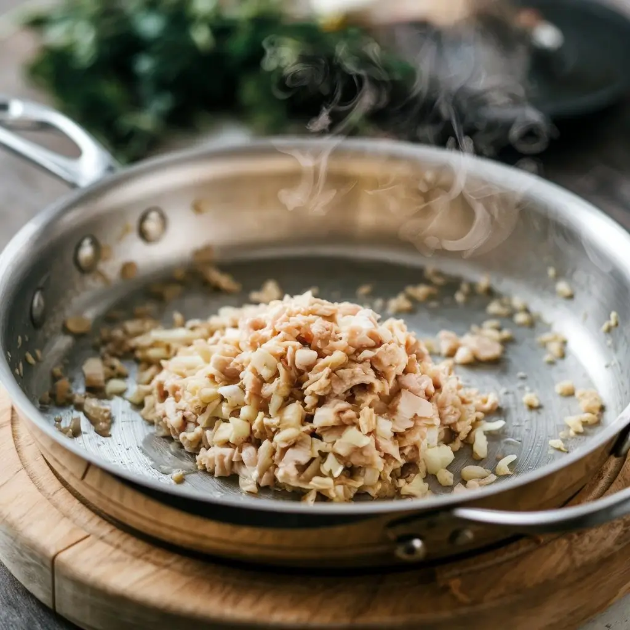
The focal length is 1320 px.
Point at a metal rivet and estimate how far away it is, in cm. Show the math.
Position in the image: (37, 309)
Endpoints: (36, 327), (39, 288)
Span in the image = sqrt((39 - 36)**2 + (327 - 288)**2) = 39 px
Actual span ~ 1.6 cm
Distance = focal length * actual span / span in the image = 1320 * 1.6 / 39 = 54.2 cm
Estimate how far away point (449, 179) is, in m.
0.605
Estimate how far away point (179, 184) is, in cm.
60.0
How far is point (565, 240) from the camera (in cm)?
57.5
